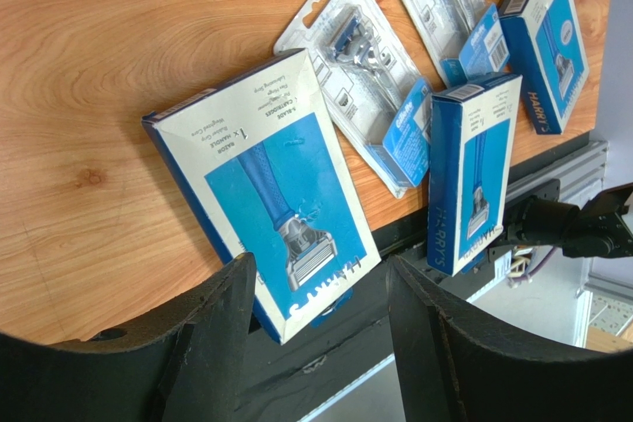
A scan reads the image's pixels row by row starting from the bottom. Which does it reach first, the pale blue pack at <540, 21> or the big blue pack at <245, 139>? the big blue pack
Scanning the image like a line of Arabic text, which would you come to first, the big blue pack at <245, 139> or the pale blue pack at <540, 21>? the pale blue pack
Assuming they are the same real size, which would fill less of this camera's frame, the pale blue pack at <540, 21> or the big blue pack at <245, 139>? the pale blue pack
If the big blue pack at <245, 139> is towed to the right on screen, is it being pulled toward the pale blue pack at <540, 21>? yes
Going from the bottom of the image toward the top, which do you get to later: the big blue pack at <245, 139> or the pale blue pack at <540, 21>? the pale blue pack
